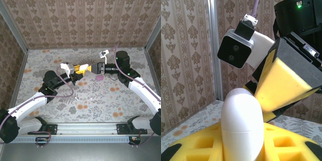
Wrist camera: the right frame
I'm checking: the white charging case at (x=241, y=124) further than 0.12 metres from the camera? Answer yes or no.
no
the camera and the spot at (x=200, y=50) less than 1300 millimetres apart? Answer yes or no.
yes
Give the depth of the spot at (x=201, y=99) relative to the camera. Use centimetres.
about 80.4 centimetres
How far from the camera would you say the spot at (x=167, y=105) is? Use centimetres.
about 60.4 centimetres
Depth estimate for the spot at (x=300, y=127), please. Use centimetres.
about 59.6 centimetres
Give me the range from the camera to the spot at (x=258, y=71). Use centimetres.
about 17.8 centimetres
